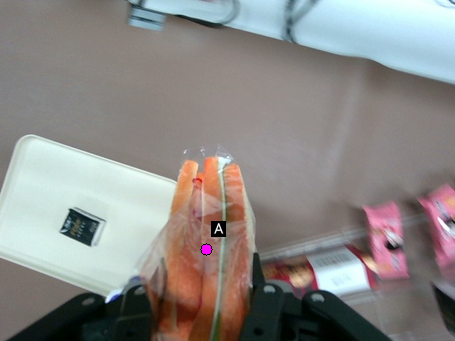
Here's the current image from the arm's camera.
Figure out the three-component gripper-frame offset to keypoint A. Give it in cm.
Left: 0.1 cm, then up: 2.2 cm, then back: 3.0 cm

